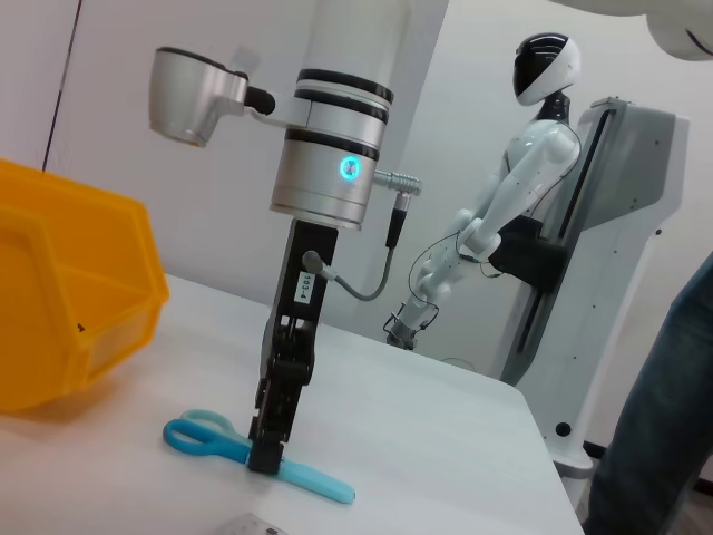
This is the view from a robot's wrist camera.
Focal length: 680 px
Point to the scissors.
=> (316,483)
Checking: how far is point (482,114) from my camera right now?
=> 2.38 metres
